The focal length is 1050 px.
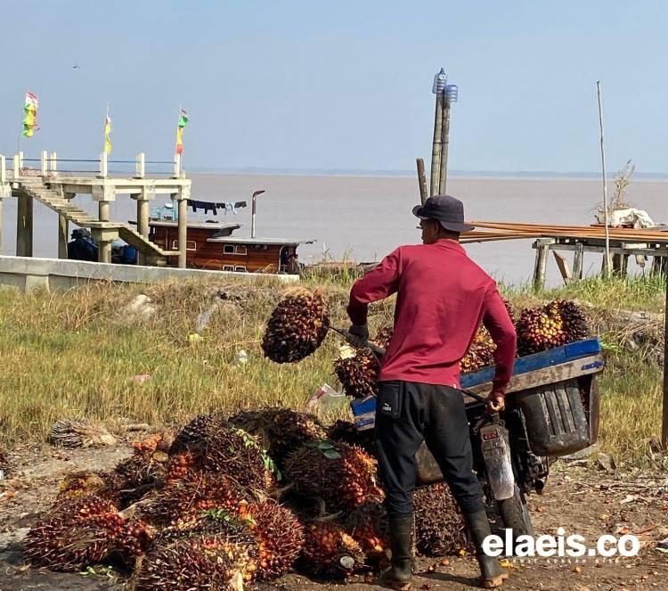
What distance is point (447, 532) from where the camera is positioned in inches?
247

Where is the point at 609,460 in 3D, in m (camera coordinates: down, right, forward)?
(1.31, 2.19, 8.30)

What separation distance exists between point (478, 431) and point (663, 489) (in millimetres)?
2184

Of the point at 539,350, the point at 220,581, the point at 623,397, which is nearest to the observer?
the point at 220,581

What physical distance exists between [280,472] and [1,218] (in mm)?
25812

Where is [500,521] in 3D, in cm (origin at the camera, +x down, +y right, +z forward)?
(143, 106, 666)

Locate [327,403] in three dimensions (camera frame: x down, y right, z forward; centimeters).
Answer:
(101, -6, 984)

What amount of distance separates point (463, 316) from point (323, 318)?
1145mm

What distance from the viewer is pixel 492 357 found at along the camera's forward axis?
7.12 m

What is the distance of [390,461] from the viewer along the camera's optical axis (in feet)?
18.7

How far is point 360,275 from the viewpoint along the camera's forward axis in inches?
649

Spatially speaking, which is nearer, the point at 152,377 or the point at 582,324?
the point at 582,324

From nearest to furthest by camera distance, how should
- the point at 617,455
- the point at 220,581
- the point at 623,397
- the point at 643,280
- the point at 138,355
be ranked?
1. the point at 220,581
2. the point at 617,455
3. the point at 623,397
4. the point at 138,355
5. the point at 643,280

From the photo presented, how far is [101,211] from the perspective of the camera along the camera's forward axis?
28234 millimetres

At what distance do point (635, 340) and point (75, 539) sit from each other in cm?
874

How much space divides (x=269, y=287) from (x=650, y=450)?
25.6 ft

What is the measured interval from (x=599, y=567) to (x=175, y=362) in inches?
286

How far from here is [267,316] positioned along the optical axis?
14.6 metres

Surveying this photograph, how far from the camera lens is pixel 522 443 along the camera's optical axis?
644cm

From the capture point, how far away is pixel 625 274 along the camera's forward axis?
1762 cm

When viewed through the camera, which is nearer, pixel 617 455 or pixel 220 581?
pixel 220 581

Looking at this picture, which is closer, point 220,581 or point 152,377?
point 220,581

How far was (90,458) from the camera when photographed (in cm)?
870
